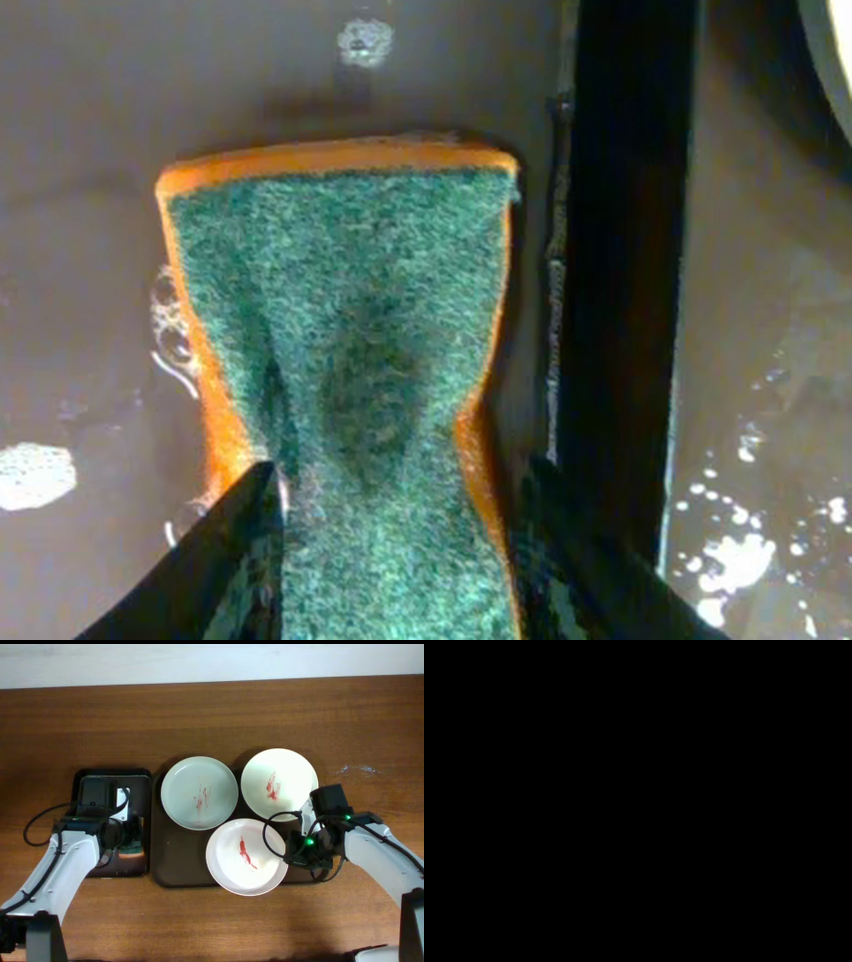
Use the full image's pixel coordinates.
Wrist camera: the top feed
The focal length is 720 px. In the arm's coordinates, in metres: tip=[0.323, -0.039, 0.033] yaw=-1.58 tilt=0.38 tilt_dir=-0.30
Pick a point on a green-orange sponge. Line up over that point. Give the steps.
Green-orange sponge: pixel (354, 320)
Where the gripper would land: (384, 435)
Error right in the image ≈ -0.004 m
Error up in the image ≈ 0.020 m
Image right, in the arm's axes = (cos(yaw), sin(yaw)) = (cos(-1.58), sin(-1.58)) = (-0.009, -1.000)
Image up, in the arm's axes = (-sin(yaw), cos(yaw)) = (1.000, -0.009)
Move = error right · image right + error up · image up = -0.004 · (-0.009, -1.000) + 0.020 · (1.000, -0.009) = (0.020, 0.004) m
Target = tip + move = (0.323, -0.039) + (0.020, 0.004) = (0.343, -0.035) m
Length of the move = √(0.020² + 0.004²) = 0.02040 m
Lined up before moving (within 0.02 m)? 0.02040 ≥ 0.02, so no
